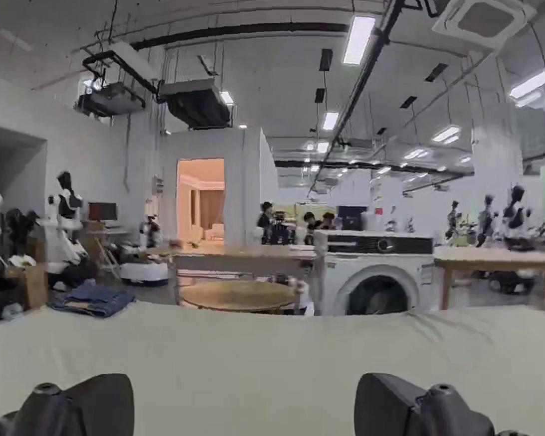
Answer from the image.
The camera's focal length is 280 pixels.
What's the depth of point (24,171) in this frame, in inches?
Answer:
It's roughly 146.8 in from the lens.
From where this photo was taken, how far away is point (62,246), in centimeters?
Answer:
298.7 cm or so.
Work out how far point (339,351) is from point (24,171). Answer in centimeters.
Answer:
Straight line: 563.4 cm.
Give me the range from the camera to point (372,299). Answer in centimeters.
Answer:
About 135.5 cm from the camera.
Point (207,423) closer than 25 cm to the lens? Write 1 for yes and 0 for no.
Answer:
0
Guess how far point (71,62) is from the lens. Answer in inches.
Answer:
That's 181.8 in.
